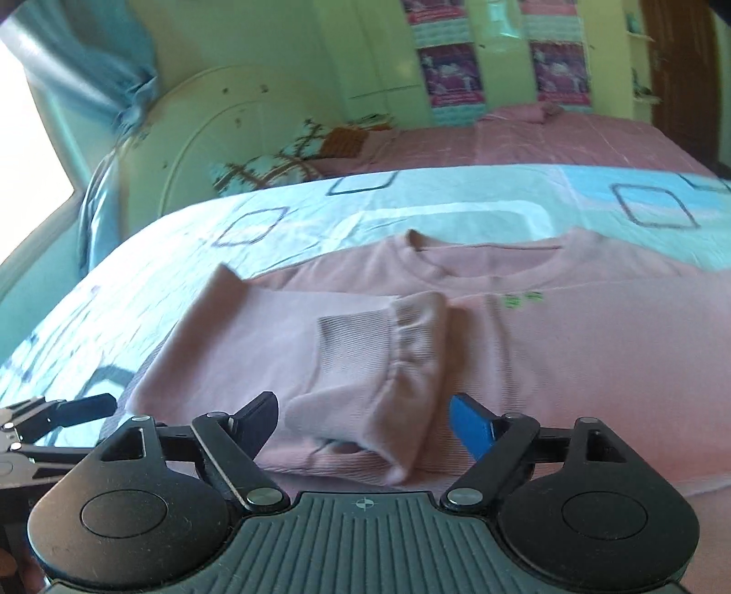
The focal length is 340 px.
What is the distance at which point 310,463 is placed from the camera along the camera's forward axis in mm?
177

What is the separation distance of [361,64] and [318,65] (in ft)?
1.05

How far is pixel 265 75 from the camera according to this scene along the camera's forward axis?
4.328ft

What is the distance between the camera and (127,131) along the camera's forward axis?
78.1 cm

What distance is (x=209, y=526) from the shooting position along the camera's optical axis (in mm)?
46

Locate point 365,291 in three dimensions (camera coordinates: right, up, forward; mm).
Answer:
(0, 22, 296)

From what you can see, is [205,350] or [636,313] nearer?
[636,313]

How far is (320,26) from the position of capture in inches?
67.23

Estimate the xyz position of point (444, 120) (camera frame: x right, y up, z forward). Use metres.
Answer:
(0.540, 1.339, 2.016)

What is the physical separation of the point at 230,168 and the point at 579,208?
1259mm

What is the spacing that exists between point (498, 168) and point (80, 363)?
64.4cm

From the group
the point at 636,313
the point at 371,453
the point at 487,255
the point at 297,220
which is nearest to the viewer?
the point at 371,453

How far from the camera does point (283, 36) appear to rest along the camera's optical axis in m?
1.43

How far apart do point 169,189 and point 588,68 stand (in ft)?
7.96

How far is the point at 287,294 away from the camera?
324 mm

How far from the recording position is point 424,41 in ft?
5.42

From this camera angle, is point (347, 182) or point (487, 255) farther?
point (347, 182)

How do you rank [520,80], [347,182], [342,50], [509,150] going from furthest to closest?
[342,50]
[520,80]
[509,150]
[347,182]

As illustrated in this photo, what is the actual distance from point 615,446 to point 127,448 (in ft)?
0.40

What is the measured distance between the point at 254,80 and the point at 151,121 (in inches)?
24.93

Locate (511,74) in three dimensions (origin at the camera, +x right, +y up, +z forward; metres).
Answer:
(0.933, 1.549, 1.629)

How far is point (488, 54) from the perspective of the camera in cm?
158.4

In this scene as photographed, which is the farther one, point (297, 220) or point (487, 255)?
point (297, 220)
